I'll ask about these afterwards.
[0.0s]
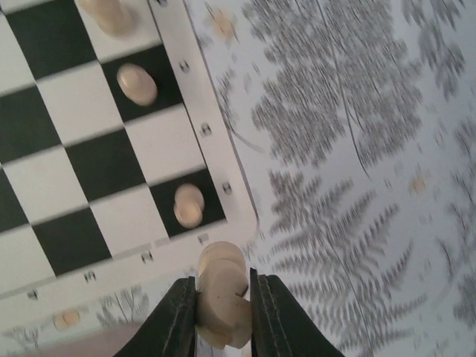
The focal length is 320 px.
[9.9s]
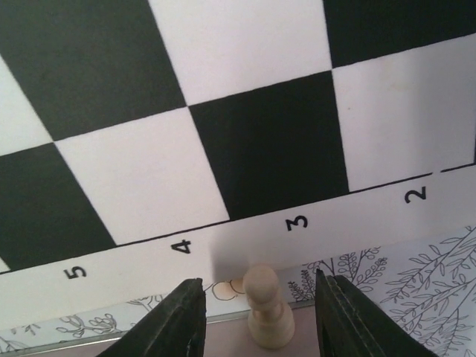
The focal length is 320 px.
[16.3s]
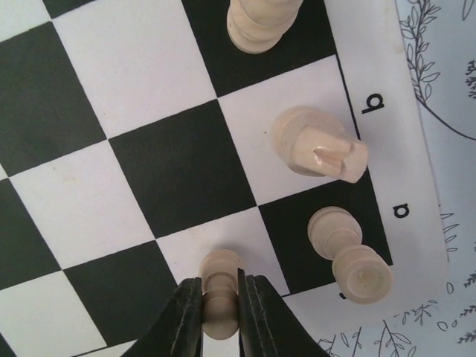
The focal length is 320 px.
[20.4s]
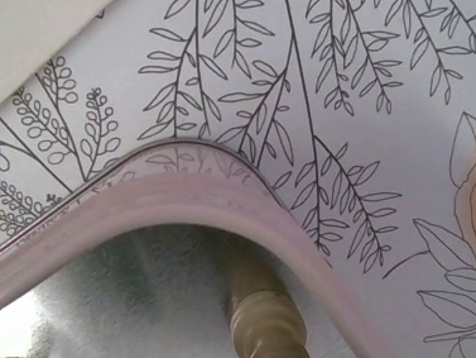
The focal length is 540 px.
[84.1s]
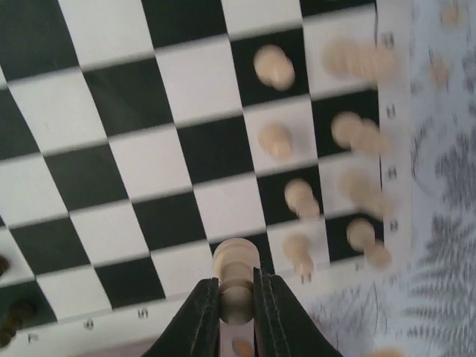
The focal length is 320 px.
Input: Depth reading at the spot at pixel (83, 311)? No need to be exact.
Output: 21 centimeters
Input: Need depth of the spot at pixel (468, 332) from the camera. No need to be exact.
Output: 25 centimeters
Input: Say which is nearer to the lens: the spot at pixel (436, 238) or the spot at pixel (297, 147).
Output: The spot at pixel (297, 147)
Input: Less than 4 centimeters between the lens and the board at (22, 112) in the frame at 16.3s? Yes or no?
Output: No
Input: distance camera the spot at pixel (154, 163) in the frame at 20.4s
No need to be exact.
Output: 11 centimeters
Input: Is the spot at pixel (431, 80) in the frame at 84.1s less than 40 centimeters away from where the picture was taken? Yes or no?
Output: Yes
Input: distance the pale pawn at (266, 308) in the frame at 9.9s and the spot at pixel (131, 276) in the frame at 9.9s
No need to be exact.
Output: 5 centimeters
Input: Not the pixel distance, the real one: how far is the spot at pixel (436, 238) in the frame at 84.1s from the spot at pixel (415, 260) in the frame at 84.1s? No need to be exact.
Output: 2 centimeters
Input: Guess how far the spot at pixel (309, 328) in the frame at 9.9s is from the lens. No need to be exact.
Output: 11 centimeters
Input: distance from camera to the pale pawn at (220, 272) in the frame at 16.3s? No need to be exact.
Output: 10 centimeters
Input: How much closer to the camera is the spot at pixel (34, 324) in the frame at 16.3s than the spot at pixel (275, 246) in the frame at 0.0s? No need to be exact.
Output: 9 centimeters
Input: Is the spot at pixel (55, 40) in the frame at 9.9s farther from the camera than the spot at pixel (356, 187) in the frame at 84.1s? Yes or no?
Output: No
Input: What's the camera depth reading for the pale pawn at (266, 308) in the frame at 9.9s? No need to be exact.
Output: 10 centimeters
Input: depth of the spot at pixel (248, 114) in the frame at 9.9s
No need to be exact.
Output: 8 centimeters
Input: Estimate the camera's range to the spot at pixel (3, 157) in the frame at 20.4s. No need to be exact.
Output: 11 centimeters
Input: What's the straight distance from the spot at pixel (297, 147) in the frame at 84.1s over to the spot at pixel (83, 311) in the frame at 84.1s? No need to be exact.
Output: 17 centimeters
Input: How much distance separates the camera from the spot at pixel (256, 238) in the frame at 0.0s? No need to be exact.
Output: 21 centimeters
